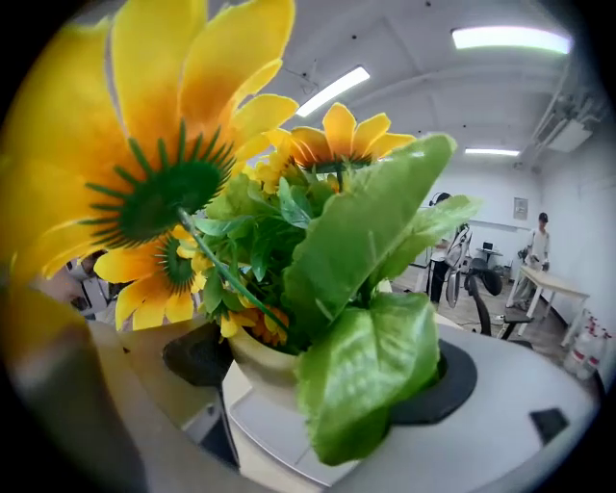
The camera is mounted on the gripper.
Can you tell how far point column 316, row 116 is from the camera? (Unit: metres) 2.860 m
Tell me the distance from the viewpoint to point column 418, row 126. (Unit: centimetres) 241.7 cm
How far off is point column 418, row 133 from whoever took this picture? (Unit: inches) 103.3 in
